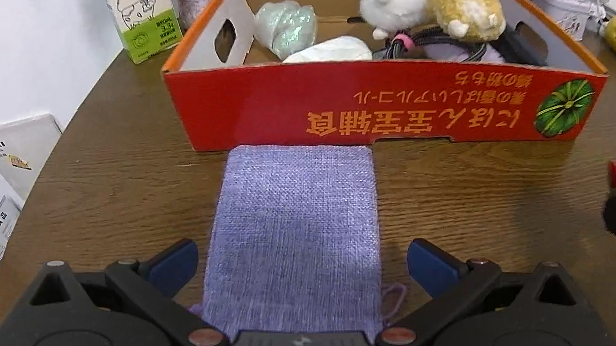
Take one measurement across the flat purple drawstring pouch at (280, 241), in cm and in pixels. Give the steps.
Physical size ≈ 9.7 cm
Endpoints: (210, 240), (380, 244)
Size in pixels = √((380 − 210)² + (244 − 240)²) = 170 px
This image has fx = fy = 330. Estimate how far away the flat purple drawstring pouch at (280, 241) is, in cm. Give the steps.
Depth = focal length × physical size ÷ size in pixels = 330 × 9.7 ÷ 170 = 18.8 cm
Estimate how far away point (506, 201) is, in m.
0.188
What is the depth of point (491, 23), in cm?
20.3
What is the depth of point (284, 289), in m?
0.158
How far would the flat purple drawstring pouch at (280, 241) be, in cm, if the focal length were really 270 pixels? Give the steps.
Depth = focal length × physical size ÷ size in pixels = 270 × 9.7 ÷ 170 = 15.4 cm
